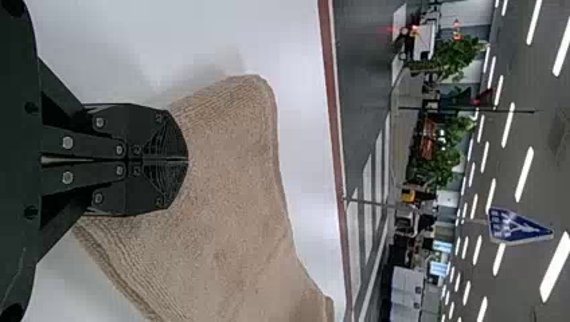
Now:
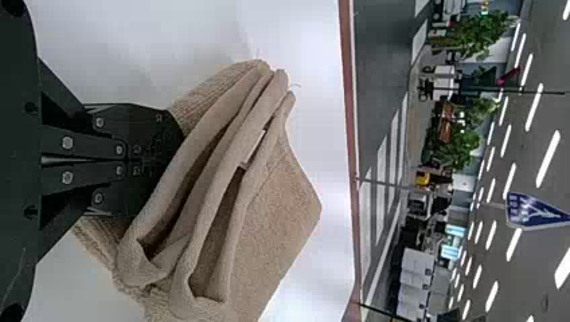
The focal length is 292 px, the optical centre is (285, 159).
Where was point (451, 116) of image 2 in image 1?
[432, 134]
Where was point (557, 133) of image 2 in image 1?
[530, 149]
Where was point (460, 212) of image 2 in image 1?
[446, 228]
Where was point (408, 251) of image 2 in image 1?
[397, 269]
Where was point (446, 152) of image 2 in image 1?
[430, 169]
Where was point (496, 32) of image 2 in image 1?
[469, 56]
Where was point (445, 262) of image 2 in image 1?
[434, 279]
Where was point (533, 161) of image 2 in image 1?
[511, 177]
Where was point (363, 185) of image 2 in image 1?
[350, 205]
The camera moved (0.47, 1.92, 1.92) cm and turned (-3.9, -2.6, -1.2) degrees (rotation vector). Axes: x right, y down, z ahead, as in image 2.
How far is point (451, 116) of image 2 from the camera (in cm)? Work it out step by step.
Same point in image 1: (432, 134)
Lens distortion: small
Without the rotation = (432, 134) rotated by (3.9, 2.6, 1.2) degrees = (451, 116)
Parallax in x = 451 − 451 = 0 px, too small to triangulate
Estimated depth ≈ 963.8 cm
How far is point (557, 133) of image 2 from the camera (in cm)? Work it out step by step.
Same point in image 1: (530, 149)
Lens distortion: small
Without the rotation = (530, 149) rotated by (3.9, 2.6, 1.2) degrees = (555, 134)
Parallax in x = 555 − 557 = -2 px, too small to triangulate
Estimated depth ≈ 503.2 cm
